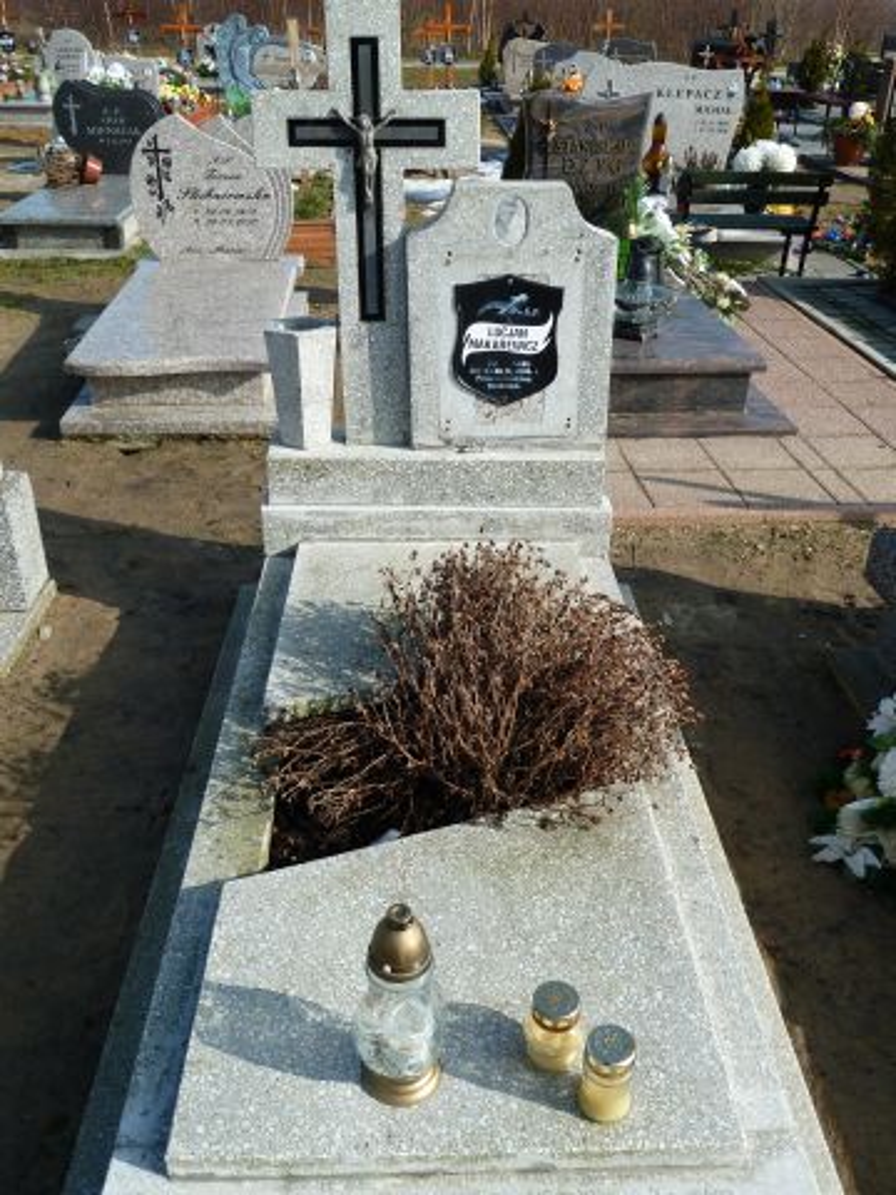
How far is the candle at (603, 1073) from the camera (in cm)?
143.5
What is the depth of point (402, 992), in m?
1.360
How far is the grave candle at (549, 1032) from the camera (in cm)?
150.9
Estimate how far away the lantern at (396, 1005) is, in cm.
141.8
